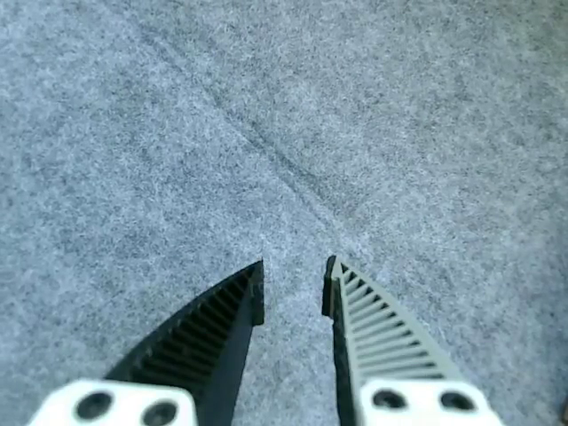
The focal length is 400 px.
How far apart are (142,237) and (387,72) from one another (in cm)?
12.0

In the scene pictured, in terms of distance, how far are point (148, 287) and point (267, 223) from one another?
0.048 meters

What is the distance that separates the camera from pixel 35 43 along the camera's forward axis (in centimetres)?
14.7

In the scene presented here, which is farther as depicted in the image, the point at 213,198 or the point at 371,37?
the point at 371,37

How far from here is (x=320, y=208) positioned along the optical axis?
0.155 metres

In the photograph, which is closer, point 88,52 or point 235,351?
point 235,351

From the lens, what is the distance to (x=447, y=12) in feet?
0.595

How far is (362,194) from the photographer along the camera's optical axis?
0.159m

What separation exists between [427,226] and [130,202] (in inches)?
4.50

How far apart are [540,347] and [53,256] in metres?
0.187

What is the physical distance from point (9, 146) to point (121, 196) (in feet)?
0.135

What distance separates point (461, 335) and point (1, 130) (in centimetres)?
18.5

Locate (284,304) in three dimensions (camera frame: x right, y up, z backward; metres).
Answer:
(0.000, -0.033, -0.145)

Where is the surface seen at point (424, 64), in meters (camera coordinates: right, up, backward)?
(0.061, 0.064, -0.175)

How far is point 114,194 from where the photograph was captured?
0.468ft

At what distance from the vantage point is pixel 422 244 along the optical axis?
0.160m

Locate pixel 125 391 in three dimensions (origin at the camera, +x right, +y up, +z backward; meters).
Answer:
(-0.029, -0.033, -0.073)

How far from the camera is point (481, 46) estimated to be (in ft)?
0.596

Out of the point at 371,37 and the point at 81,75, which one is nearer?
the point at 81,75

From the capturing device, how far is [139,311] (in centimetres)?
13.7

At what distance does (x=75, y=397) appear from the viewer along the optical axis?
0.072 meters

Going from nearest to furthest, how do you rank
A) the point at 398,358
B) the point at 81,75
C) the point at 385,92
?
the point at 398,358
the point at 81,75
the point at 385,92

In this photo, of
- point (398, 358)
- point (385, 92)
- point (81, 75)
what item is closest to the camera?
point (398, 358)
